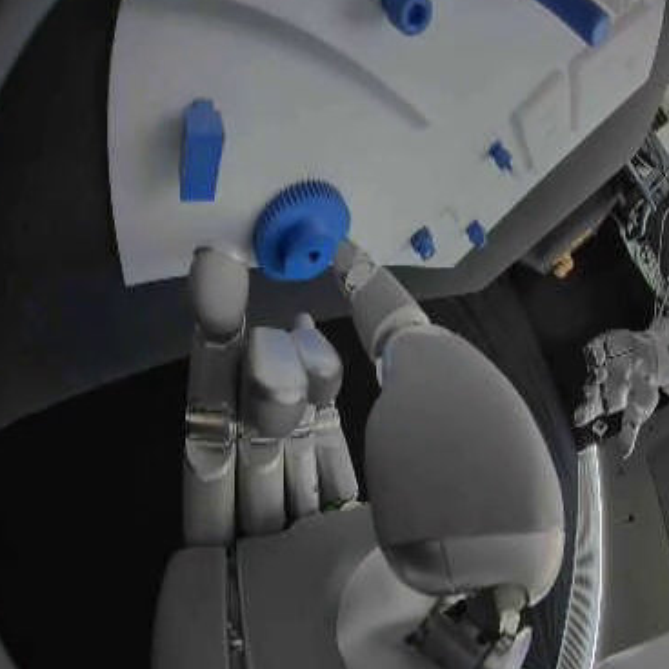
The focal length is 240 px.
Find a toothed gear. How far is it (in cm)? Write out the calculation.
Pixel: (299, 233)
Edges: (264, 269), (338, 194)
Span in pixels = √((338 - 264)² + (269 - 194)²) = 105 px
Real span ≈ 5.4 cm
Depth = focal length × real span / span in pixels = 240 × 5.4 / 105 = 12.3 cm
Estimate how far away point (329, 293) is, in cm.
24.6
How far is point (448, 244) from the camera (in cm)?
27.4
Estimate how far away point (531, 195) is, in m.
0.27
